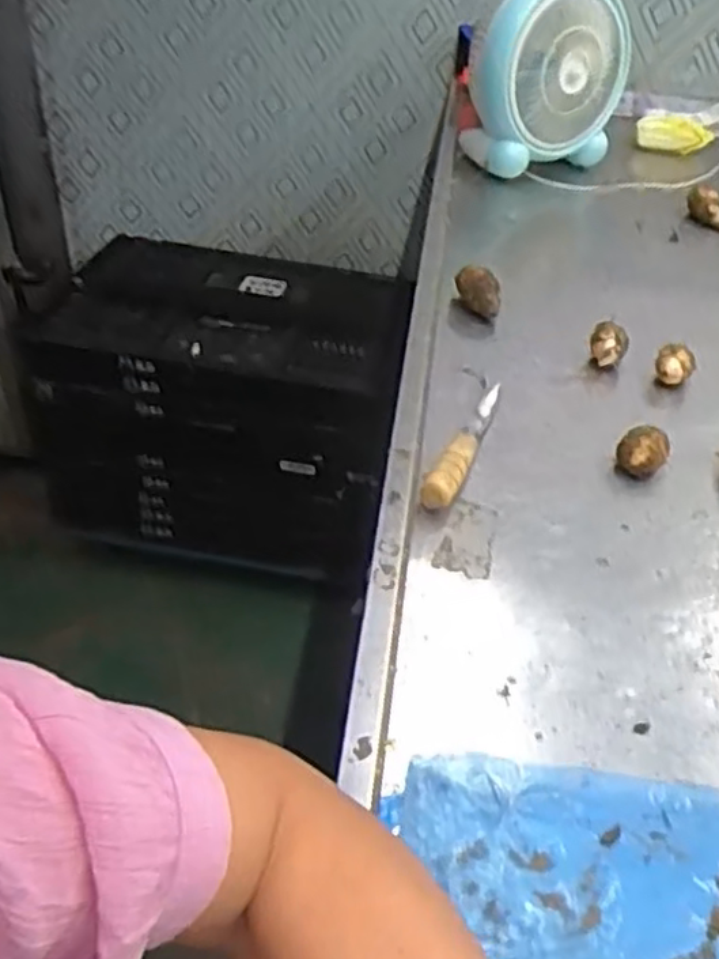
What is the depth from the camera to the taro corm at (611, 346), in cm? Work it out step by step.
Opposite edges: (608, 321), (608, 371)
True size across the line of sight ≈ 4.8 cm
Apparent size = 371 − 321 = 50 px
Focal length ≈ 870 px
Depth = focal length × true size ÷ apparent size = 870 × 4.8 ÷ 50 = 83.5 cm
